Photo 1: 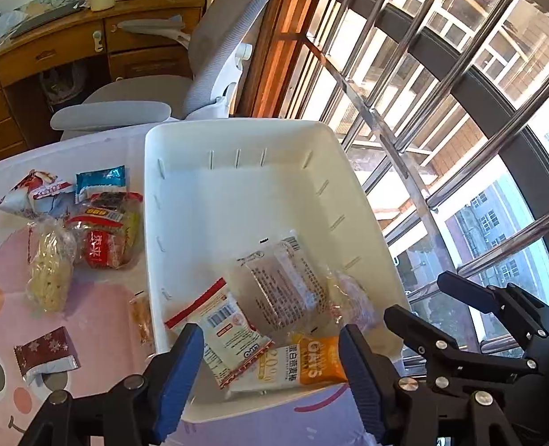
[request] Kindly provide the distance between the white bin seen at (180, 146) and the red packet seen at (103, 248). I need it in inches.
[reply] Approximately 6.3 inches
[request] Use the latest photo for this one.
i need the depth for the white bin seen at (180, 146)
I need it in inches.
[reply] Approximately 13.0 inches
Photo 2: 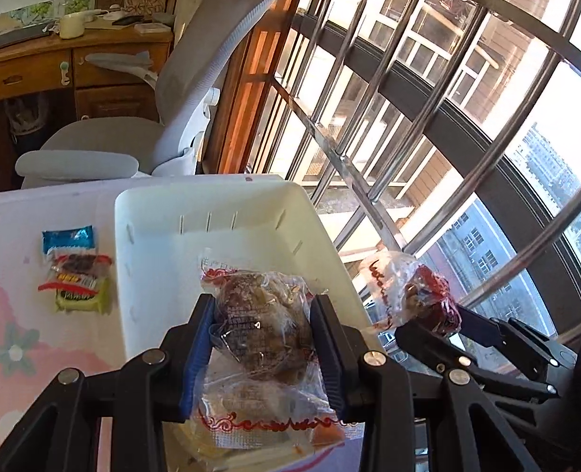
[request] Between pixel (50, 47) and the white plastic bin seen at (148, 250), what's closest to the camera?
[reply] The white plastic bin seen at (148, 250)
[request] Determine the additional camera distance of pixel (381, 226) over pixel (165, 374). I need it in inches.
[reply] Approximately 15.1 inches
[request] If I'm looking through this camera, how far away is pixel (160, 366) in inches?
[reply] Approximately 2.8 inches
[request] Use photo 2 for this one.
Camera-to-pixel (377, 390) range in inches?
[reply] Approximately 2.7 inches
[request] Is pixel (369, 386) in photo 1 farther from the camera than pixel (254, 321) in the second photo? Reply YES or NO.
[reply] NO
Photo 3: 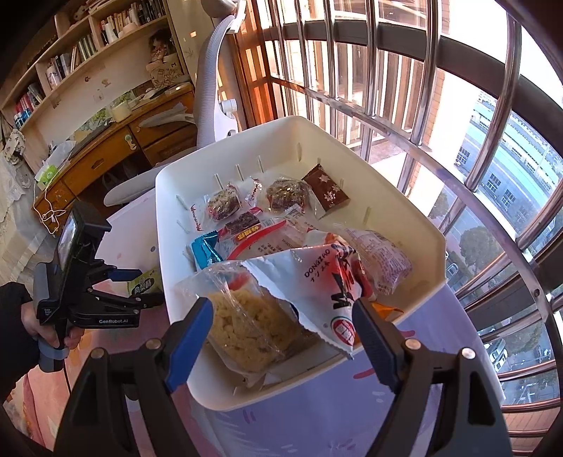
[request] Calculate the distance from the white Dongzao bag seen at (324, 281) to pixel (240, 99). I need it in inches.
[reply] Approximately 33.8 inches
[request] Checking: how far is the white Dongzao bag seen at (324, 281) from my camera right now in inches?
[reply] Approximately 5.3 inches
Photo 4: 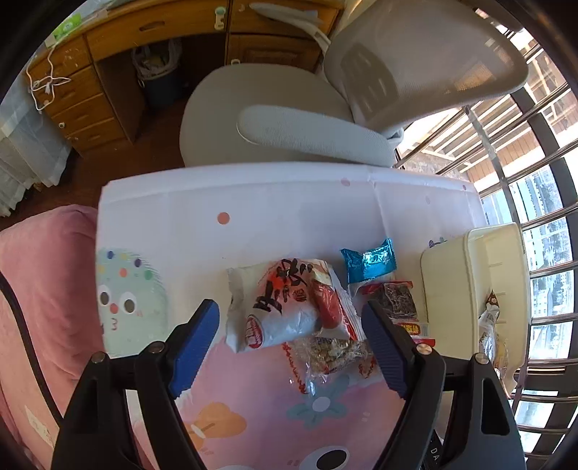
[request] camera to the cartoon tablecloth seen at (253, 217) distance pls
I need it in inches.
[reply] Approximately 8.7 inches
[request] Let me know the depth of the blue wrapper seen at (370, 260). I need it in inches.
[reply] Approximately 8.4 inches
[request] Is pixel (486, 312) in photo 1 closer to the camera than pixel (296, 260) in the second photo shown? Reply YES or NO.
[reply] YES
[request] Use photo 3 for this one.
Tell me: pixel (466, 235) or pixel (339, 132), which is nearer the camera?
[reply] Pixel (466, 235)
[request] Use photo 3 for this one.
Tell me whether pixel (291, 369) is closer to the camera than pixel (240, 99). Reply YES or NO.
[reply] YES
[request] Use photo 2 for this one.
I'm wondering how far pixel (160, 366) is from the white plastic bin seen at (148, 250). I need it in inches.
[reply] Approximately 12.4 inches
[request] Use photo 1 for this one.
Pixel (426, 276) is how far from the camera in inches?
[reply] Approximately 16.1 inches
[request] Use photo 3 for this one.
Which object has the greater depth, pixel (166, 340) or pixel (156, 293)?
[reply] Pixel (156, 293)
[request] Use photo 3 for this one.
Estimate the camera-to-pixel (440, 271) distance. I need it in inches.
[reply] Approximately 6.3 inches
